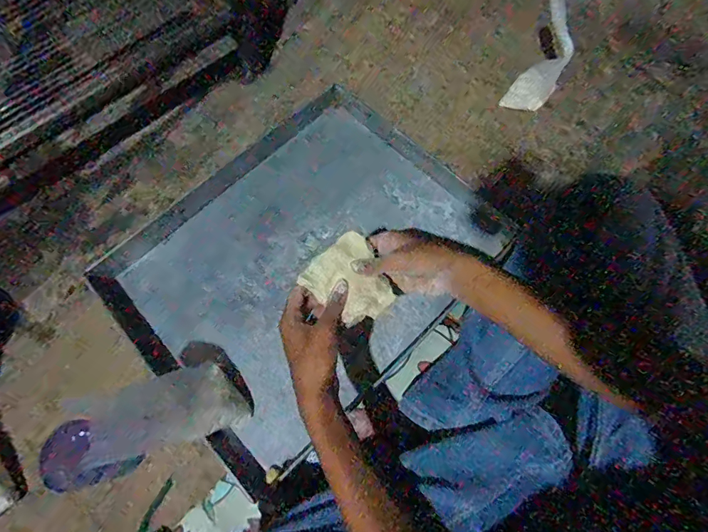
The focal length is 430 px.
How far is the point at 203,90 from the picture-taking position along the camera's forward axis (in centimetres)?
74.8

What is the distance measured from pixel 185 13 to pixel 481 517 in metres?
0.81

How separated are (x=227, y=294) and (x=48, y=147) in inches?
14.29

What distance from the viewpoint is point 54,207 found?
2.240 ft

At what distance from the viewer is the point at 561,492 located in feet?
1.47

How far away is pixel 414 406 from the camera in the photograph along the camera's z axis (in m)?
0.53

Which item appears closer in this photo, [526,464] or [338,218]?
[526,464]

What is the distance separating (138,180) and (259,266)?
26.4 cm

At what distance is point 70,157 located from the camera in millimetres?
691

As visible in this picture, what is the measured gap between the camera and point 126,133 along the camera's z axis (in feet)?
2.36

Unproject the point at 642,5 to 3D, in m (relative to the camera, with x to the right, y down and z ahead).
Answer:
(0.330, -0.298, 0.494)

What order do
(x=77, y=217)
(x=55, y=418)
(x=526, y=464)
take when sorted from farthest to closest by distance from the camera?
(x=77, y=217) → (x=55, y=418) → (x=526, y=464)

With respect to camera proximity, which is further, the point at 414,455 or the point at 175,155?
the point at 175,155

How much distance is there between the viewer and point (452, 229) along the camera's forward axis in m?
0.68

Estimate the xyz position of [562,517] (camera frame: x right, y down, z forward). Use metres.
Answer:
(0.210, 0.253, 0.437)

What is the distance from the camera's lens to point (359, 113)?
2.427 ft

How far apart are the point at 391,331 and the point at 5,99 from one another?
65.7 centimetres

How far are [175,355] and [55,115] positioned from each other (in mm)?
418

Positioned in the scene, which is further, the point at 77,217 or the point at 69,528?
the point at 77,217

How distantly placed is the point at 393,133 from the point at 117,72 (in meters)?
0.45

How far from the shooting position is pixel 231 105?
0.77 metres

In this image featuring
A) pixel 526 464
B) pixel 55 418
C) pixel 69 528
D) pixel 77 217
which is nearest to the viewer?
pixel 526 464

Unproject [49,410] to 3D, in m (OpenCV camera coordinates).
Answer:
(-0.431, 0.204, 0.612)
